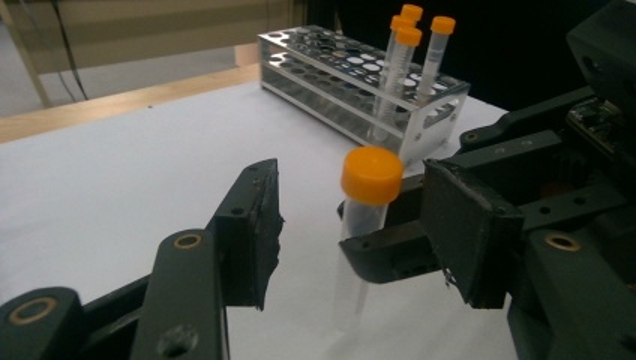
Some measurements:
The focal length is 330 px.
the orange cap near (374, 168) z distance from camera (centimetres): 11.2
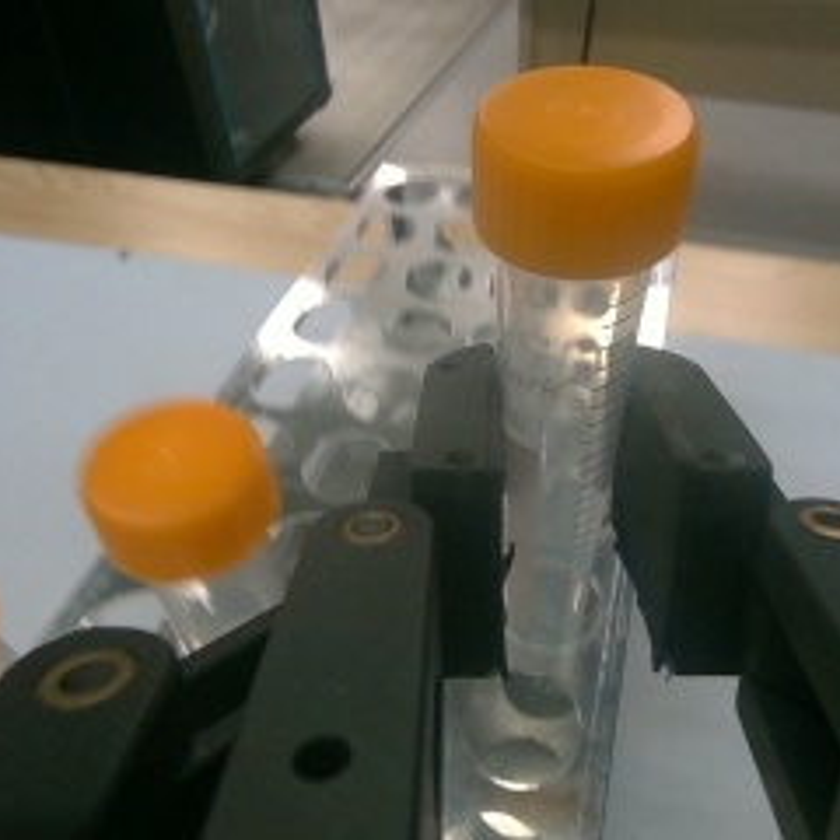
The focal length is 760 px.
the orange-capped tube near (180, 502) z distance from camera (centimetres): 8.4
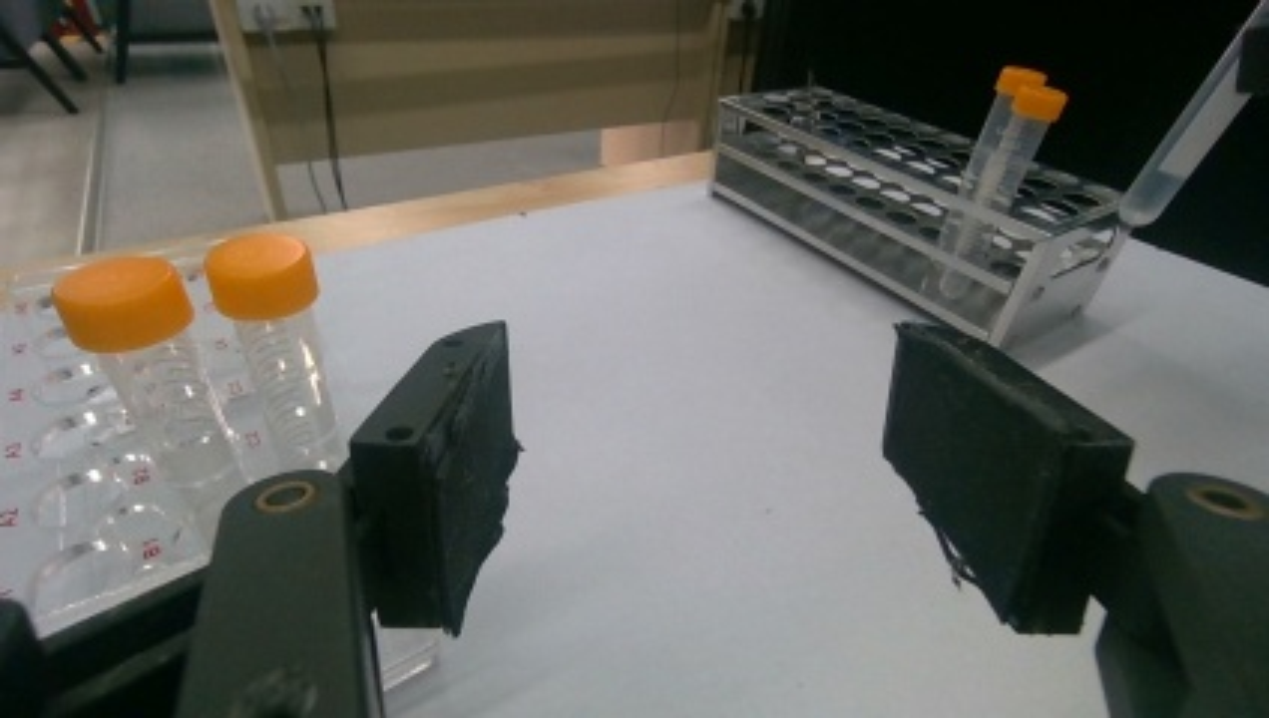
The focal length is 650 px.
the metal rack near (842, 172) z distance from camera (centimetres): 42.6
